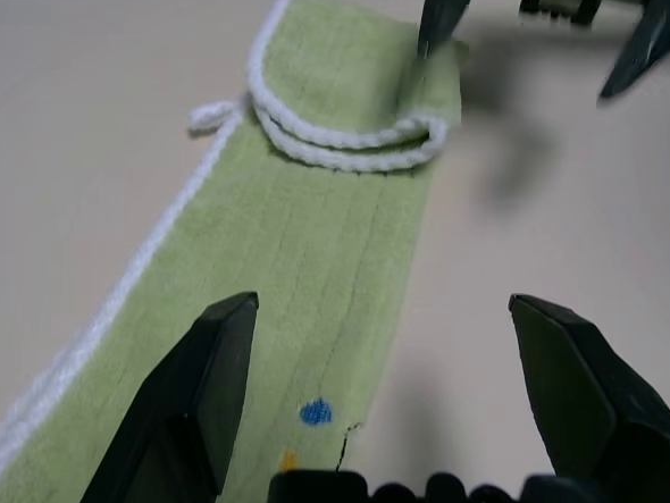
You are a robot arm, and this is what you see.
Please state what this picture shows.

The picture shows a light green towel with white trim, partly folded over on a pale surface, with dark gripper parts in view.

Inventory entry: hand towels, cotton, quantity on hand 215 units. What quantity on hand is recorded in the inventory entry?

The recorded quantity on hand is 215 units.

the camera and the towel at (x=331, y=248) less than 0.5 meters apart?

yep

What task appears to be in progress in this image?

A robot appears to be folding or unfolding a piece of fabric on a flat surface.

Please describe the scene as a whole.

A green towel with a white edging lies on a plain, pale surface, with its far end folded over. Two dark gripper fingers frame the lower part of the view, and another dark gripper is visible at the top right. Small blue and yellow marks can be seen on the fabric near the bottom.

